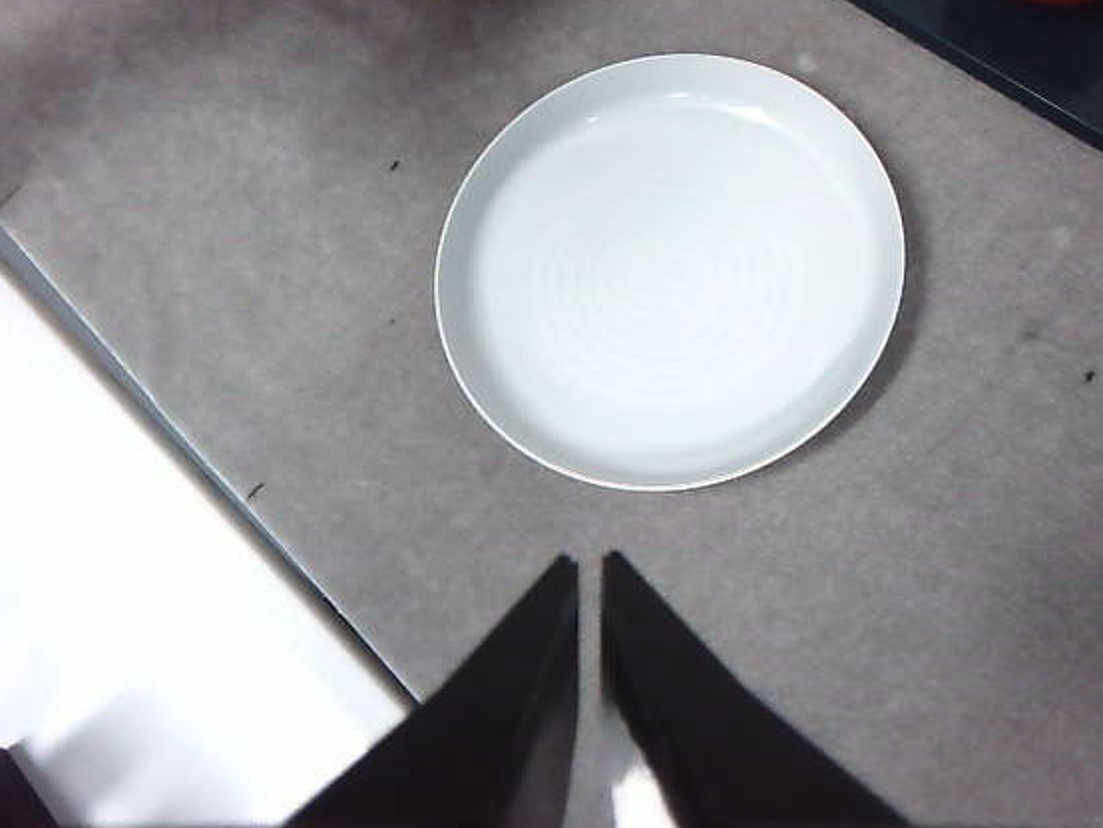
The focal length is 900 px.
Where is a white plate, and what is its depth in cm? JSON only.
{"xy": [673, 249], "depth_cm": 37.1}
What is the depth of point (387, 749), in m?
0.077
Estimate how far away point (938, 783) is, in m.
0.298
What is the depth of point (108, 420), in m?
0.412
